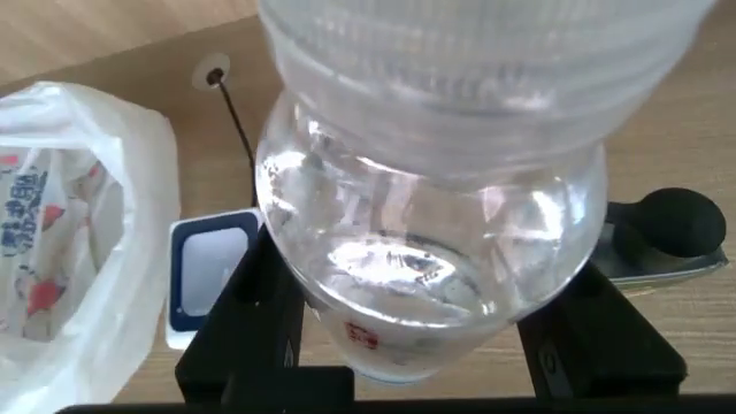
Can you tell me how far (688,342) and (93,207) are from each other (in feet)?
1.88

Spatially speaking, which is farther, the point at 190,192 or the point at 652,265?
the point at 190,192

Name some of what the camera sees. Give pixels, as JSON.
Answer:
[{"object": "bottle", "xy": [437, 173]}]

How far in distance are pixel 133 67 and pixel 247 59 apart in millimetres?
183

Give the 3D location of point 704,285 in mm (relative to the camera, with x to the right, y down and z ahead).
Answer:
(233, 56, 256)

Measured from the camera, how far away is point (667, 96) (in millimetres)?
307

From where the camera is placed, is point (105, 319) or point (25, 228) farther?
point (25, 228)

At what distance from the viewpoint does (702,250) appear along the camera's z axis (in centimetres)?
15.4

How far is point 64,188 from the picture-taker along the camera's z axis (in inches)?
17.09

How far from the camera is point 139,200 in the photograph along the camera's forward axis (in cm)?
32.2

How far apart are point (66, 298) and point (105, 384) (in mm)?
125

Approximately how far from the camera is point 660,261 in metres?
0.17

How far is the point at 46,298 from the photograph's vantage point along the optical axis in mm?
396

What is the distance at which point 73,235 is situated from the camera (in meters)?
0.42

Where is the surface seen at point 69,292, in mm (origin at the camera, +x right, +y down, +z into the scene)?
(-316, 94, 392)

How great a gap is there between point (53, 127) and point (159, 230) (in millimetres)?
168

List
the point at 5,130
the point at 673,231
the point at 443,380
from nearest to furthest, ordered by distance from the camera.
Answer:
1. the point at 673,231
2. the point at 443,380
3. the point at 5,130

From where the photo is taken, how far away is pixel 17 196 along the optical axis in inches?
15.94
